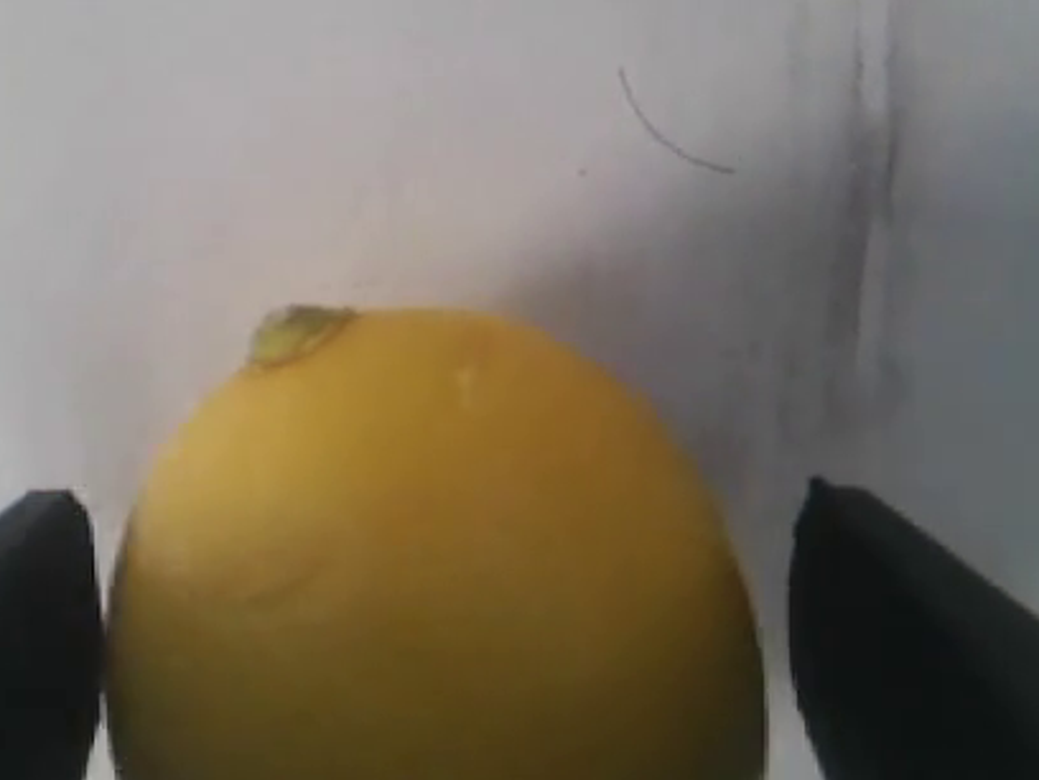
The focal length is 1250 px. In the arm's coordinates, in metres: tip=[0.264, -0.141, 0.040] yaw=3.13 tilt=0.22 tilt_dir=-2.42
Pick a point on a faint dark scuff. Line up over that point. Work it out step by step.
Faint dark scuff: at (869, 123)
Where the gripper would land: (446, 578)
Offset right in the image ≈ 0.053 m
Offset up in the image ≈ 0.040 m
Image right, in the arm's axes = (cos(yaw), sin(yaw)) = (cos(3.13), sin(3.13)) = (-1.000, 0.012)
Image up, in the arm's axes = (-sin(yaw), cos(yaw)) = (-0.012, -1.000)
Move = offset right · image right + offset up · image up = 0.053 · (-1.000, 0.012) + 0.040 · (-0.012, -1.000) = (-0.053, -0.039) m
Goal = tip + move = (0.264, -0.141) + (-0.053, -0.039) = (0.211, -0.180) m
Distance to move = √((-0.053)² + (-0.039)²) = 0.066 m
Lined up already (within 0.02 m)? 0.066 ≥ 0.02, so no
